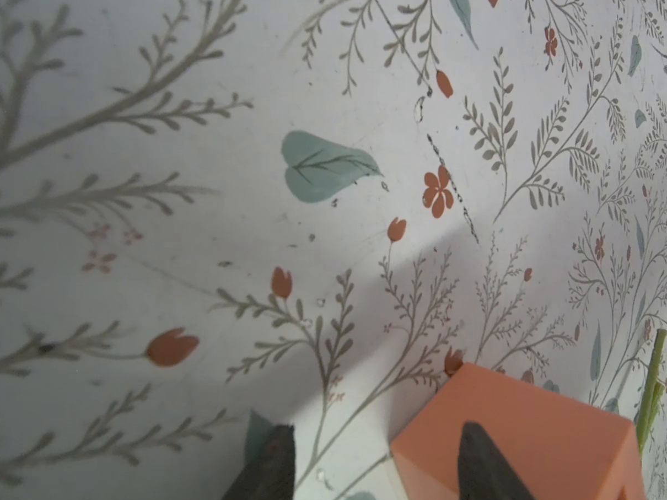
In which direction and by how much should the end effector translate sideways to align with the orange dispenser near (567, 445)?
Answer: right by 4.5 cm
